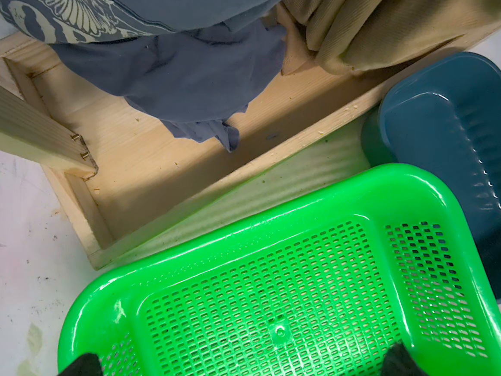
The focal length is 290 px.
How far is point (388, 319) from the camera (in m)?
0.348
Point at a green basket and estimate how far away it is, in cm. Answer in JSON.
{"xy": [241, 331], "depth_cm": 33.3}
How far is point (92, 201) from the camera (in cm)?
32.4
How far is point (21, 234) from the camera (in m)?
0.325
